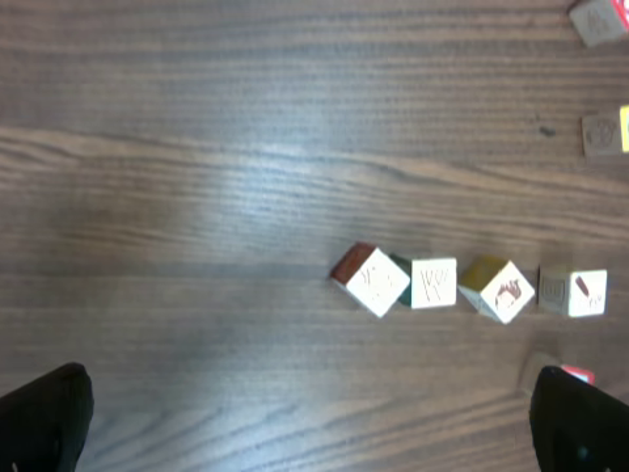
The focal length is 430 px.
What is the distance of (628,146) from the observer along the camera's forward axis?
0.289 m

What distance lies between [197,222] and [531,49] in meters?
0.256

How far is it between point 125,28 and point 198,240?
0.124 m

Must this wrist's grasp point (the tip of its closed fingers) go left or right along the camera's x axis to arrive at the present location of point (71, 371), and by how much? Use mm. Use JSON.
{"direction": "left", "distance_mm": 47}

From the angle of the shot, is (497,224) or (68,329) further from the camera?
(497,224)

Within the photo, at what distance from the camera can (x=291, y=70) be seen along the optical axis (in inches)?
10.05

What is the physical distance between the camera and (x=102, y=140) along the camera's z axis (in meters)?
0.232

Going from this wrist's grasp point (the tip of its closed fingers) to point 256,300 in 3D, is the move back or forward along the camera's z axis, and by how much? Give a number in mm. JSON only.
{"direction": "forward", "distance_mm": 168}

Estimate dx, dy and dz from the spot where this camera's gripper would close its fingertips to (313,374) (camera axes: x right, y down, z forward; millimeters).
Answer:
(2, 56, 182)

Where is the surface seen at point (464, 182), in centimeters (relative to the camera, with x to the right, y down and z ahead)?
(10.2, -3.6, 29.3)

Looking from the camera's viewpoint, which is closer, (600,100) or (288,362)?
(288,362)

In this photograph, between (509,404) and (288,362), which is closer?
(288,362)

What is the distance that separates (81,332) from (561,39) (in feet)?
1.210

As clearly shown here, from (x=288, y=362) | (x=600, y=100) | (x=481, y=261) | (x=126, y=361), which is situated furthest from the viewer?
(x=600, y=100)

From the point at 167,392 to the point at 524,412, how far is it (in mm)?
263

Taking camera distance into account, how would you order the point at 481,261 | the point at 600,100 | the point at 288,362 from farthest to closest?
the point at 600,100 → the point at 481,261 → the point at 288,362

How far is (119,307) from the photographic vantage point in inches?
9.54

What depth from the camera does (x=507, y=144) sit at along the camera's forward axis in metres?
0.299

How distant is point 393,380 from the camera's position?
29.3 cm

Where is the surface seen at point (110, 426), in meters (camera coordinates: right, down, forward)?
(-0.121, 0.113, 0.247)

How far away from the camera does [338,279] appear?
0.262m

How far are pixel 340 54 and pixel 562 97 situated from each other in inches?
6.65

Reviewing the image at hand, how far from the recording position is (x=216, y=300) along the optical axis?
257 millimetres

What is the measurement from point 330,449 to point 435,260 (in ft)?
0.478

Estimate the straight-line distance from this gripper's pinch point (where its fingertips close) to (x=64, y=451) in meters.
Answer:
0.049

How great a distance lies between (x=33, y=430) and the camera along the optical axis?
2.90 inches

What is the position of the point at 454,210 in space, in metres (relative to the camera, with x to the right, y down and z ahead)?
(0.095, -0.017, 0.293)
